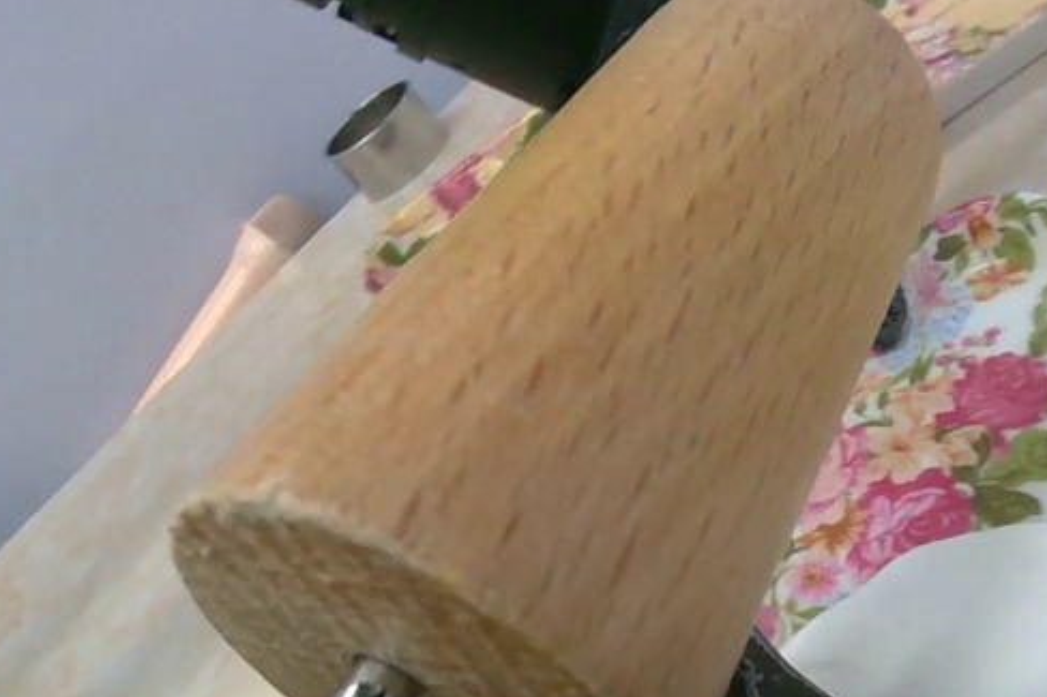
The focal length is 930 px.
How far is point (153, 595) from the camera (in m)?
0.412
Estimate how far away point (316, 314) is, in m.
0.507
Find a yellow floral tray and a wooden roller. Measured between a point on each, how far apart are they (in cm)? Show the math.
Yellow floral tray: pixel (981, 16), depth ≈ 32.0 cm
Wooden roller: pixel (494, 515), depth ≈ 7.3 cm
Gap across the image ≈ 21.0 cm
Depth gap = 32.0 - 7.3 = 24.7 cm
Straight-line distance = √(gap across the image² + depth gap²) = √(21.0² + 24.7²) = 32.4 cm
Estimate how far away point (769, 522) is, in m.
0.093
